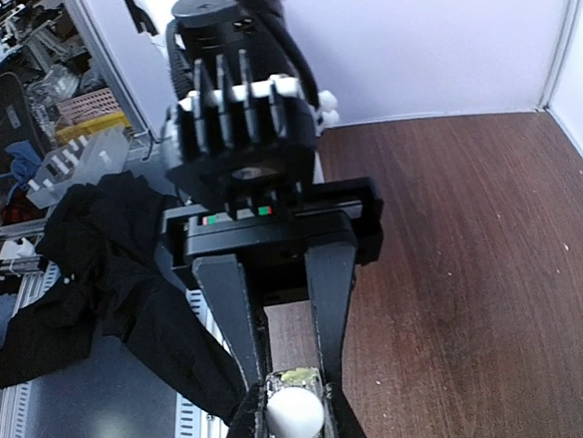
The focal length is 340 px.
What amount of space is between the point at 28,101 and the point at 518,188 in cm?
122.0

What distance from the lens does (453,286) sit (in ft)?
1.512

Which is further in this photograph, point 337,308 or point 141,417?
point 141,417

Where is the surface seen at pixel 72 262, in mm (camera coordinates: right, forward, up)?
(-409, 537, -82)

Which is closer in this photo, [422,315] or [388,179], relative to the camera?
[422,315]

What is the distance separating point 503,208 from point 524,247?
3.34 inches

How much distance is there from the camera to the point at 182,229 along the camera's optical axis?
149 mm

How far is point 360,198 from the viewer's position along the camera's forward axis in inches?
5.96

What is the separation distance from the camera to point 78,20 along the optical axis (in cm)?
48.4

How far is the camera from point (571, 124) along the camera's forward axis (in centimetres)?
59.4

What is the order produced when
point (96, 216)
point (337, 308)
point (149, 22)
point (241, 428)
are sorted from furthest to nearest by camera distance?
point (96, 216) > point (149, 22) > point (337, 308) > point (241, 428)

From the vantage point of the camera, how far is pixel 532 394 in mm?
342

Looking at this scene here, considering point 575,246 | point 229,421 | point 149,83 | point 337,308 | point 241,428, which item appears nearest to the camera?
point 241,428

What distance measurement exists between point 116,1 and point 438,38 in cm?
64.0

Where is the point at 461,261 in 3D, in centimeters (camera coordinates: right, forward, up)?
(26.6, 48.1, -6.7)

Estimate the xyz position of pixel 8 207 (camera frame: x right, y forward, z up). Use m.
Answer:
(-0.962, 0.869, 0.041)

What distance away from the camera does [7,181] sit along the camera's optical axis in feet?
3.472

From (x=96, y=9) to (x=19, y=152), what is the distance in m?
0.869

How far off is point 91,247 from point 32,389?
31.1 centimetres

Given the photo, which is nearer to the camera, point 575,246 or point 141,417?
point 141,417

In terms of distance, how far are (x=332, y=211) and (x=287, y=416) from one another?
9.0cm

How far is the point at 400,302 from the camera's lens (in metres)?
0.464

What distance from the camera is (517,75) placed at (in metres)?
0.634
